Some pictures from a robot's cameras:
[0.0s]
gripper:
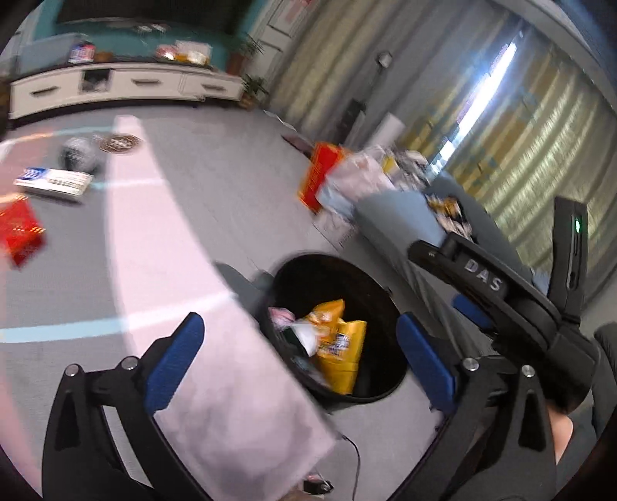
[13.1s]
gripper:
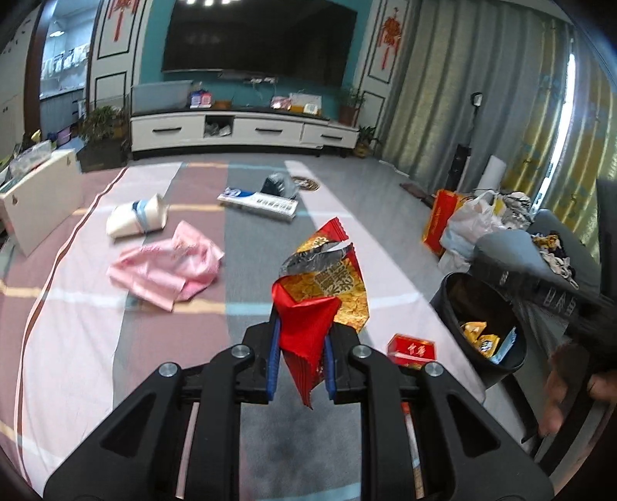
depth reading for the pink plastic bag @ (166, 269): 0.2 meters
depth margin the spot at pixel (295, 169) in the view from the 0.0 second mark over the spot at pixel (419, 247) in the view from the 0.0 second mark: 1.4 meters
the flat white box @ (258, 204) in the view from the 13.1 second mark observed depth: 0.4 meters
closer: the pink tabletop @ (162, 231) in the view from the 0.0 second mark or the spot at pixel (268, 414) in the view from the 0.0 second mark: The spot at pixel (268, 414) in the view from the 0.0 second mark
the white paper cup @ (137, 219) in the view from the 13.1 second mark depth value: 0.3 meters
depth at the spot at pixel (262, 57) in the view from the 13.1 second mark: 1.5 meters
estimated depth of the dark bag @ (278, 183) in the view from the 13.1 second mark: 0.4 meters
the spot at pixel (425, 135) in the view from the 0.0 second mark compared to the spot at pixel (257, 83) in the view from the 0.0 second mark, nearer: The spot at pixel (425, 135) in the view from the 0.0 second mark
